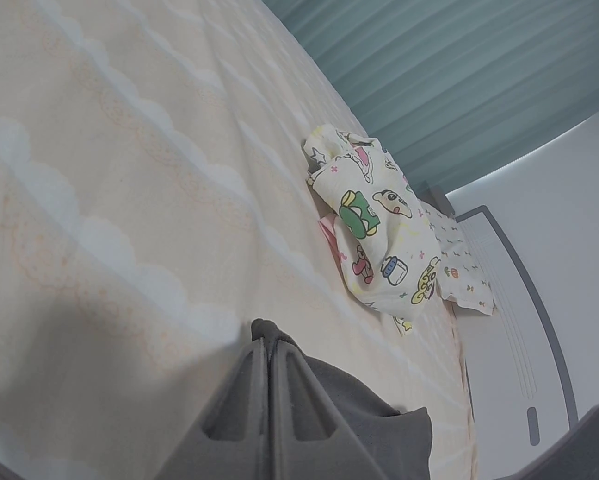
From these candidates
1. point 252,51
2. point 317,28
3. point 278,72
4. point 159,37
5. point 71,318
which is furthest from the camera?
point 317,28

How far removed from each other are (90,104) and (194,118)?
0.223 ft

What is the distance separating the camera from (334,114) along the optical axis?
581mm

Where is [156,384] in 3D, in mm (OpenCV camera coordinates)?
(-49, 53, 69)

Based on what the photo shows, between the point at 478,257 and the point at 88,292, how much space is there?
157.7 centimetres

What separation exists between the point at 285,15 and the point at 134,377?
160.1 cm

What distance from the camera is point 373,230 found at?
222 millimetres

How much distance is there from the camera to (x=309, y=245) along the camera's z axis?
0.657ft

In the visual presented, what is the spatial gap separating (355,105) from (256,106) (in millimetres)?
1428

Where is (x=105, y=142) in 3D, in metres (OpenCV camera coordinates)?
(-0.085, -0.043, 0.081)

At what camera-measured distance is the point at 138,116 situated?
9.9 centimetres

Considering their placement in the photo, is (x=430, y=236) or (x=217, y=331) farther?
(x=430, y=236)

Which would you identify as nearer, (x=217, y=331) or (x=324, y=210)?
(x=217, y=331)

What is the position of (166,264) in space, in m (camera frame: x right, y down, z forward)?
(-0.055, 0.011, 0.091)

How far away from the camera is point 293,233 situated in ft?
0.609

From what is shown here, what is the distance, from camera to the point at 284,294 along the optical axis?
0.151 m

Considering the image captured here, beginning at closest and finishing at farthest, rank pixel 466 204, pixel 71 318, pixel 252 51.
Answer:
pixel 71 318, pixel 252 51, pixel 466 204

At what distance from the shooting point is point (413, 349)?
36.2 cm

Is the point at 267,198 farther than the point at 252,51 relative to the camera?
No

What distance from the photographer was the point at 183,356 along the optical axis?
0.082m

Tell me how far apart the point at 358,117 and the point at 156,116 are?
1582 millimetres

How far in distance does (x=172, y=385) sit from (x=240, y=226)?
0.295 ft

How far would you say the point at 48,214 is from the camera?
5.5 centimetres
